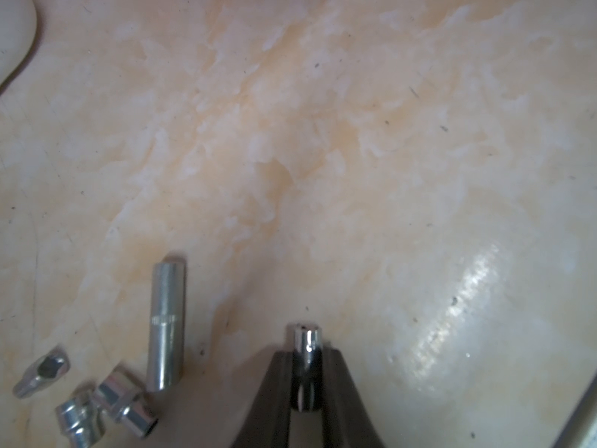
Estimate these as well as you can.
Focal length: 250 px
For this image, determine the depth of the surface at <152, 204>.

5.0 inches.

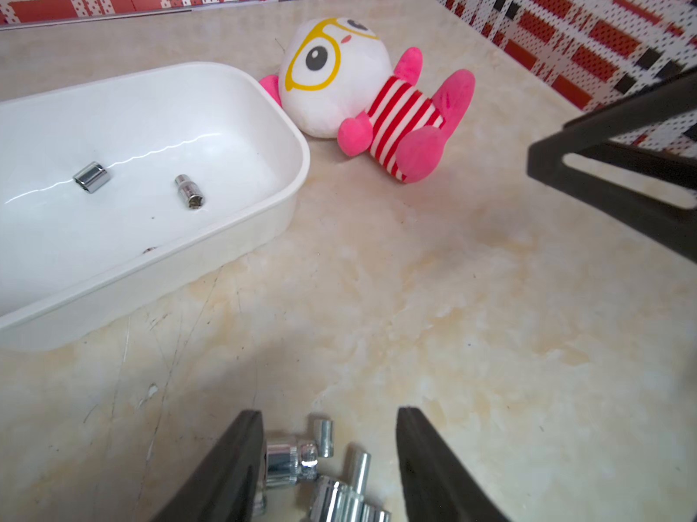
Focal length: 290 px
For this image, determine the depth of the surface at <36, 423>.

6.4 inches.

